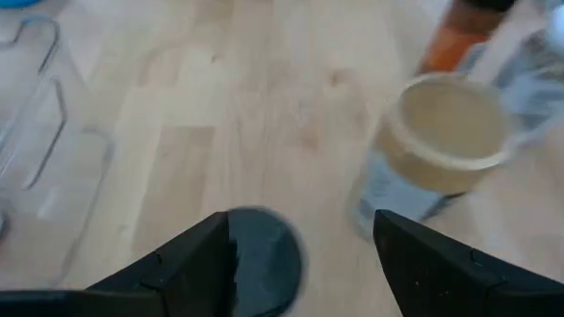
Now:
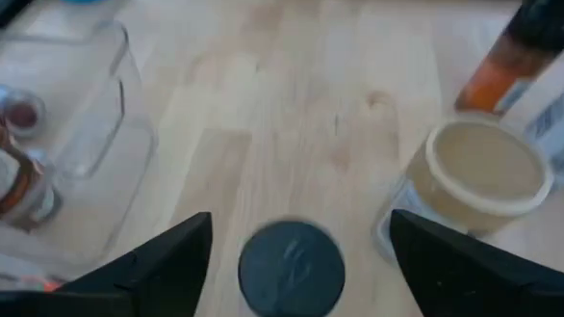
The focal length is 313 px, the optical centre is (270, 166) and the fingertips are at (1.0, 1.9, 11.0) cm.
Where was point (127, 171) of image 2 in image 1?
[81, 181]
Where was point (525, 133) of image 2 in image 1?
[486, 89]
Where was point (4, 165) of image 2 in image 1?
out of view
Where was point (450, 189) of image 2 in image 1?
[418, 152]
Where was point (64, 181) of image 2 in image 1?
[7, 200]
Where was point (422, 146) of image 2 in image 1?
[386, 110]
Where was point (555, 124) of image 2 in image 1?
[515, 79]
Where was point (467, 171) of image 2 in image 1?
[434, 132]
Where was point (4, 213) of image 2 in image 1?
out of view
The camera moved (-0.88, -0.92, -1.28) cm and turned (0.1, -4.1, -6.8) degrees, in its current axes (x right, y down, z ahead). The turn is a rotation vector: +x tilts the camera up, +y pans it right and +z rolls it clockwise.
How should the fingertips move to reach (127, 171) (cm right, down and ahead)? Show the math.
In image 1: (81, 181)
Lens distortion: small
Without the rotation = (81, 181) rotated by (-0.1, 4.1, 6.8) degrees = (110, 161)
Shift in x = 110 − 127 = -17 px
Pixels from centre = 110 − 270 = -160 px
Depth = (focal length × move right − pixels from centre × move ahead) ÷ shift = (313 × (-0.88) − (-160) × (-1.28)) ÷ (-17) = (-275.44 − 204.8) ÷ (-17) = -480.24 ÷ (-17) = 28.2 cm
Right of the camera = (x − centre x) × depth ÷ focal length = (127 − 270) × 28.2 ÷ 313 = -12.9 cm
Down from the camera = (y − centre y) × depth ÷ focal length = (171 − 166) × 28.2 ÷ 313 = 0.5 cm
Offset = (right, down, depth) − fingertips = (-12.9, 0.5, 28.2) − (1.0, 1.9, 11.0) = (-13.9, -1.4, 17.2) cm
Between the fingers? no
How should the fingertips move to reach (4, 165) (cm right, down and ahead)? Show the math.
In image 1: out of view, so can't triangulate
Depth ≈ 21.2 cm
Right of the camera ≈ -18.3 cm
Down from the camera ≈ -0.1 cm
Offset = (right, down, depth) − fingertips = (-18.3, -0.1, 21.2) − (1.0, 1.9, 11.0) = (-19.3, -2.0, 10.2) cm
Between the fingers? no
